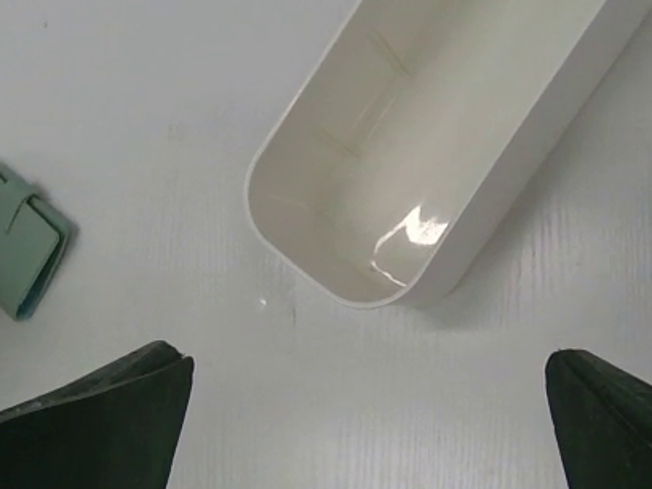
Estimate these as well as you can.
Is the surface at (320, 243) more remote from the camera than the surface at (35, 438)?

yes

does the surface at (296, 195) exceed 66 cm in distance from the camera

no

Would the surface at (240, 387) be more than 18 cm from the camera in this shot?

yes

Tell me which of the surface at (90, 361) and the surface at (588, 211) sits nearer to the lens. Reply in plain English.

Between the surface at (90, 361) and the surface at (588, 211), the one that comes first in depth is the surface at (588, 211).

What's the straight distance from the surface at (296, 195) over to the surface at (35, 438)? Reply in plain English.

The estimated distance from the surface at (35, 438) to the surface at (296, 195) is 25.9 cm.

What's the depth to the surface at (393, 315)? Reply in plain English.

The estimated depth of the surface at (393, 315) from the camera is 35.0 cm.

